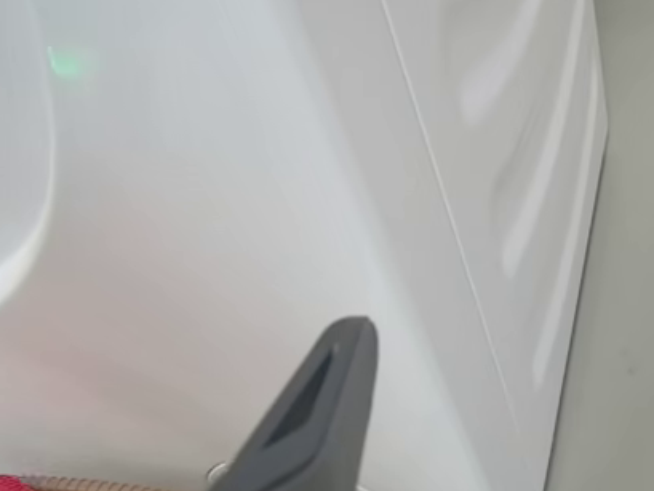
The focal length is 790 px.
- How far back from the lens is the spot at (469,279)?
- Roughly 0.317 m
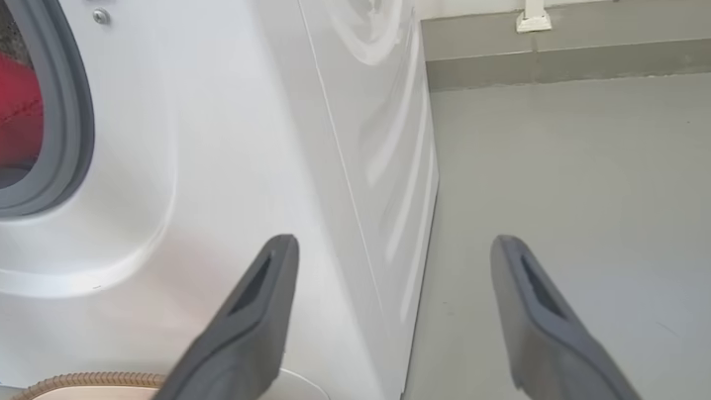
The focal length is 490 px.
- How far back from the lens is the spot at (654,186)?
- Roughly 0.663 m
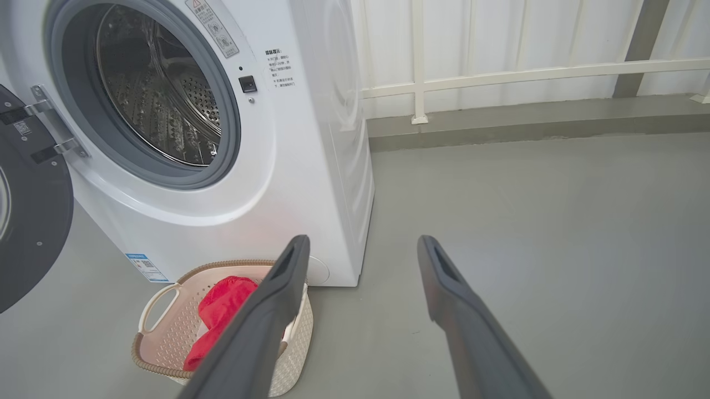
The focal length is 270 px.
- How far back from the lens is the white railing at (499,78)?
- Roughly 1.030 m
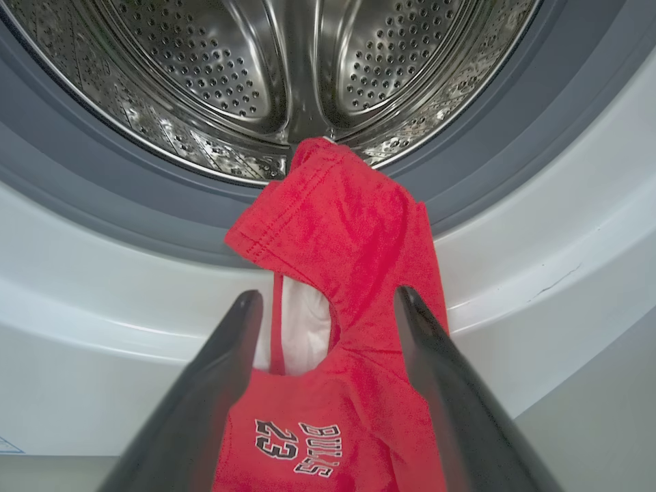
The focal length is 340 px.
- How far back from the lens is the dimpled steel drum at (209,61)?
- Roughly 0.381 m
